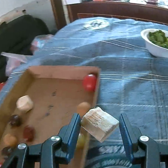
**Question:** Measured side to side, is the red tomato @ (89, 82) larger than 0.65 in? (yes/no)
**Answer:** yes

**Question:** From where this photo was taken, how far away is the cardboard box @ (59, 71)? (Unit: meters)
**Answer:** ~0.262 m

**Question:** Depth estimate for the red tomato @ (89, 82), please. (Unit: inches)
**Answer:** ~8.8 in

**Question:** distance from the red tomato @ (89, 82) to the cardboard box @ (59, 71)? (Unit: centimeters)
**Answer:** ~8.8 cm

